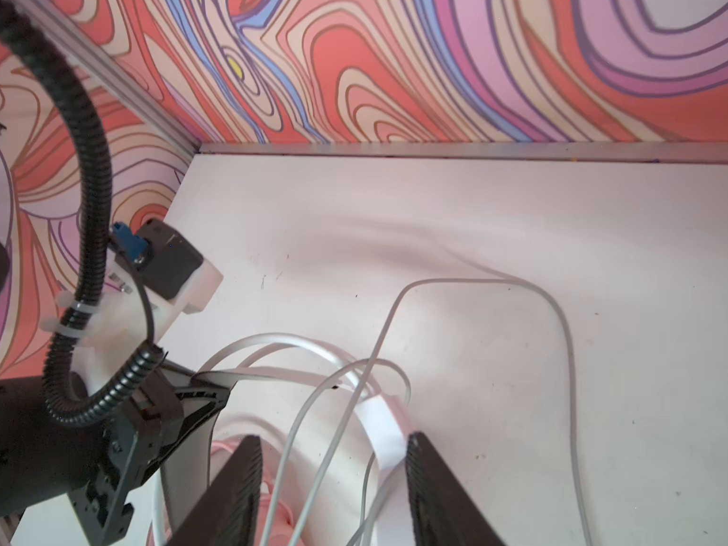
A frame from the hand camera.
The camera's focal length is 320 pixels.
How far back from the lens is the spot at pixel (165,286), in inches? Its depth is about 6.5 in.
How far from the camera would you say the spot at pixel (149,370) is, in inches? About 4.9 in from the camera.
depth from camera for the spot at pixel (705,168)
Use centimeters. Around 32.2 cm.
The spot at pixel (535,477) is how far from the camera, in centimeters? 28.5 cm.
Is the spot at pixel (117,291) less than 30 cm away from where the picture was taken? yep
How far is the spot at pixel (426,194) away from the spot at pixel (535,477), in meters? Close to 0.293 m.
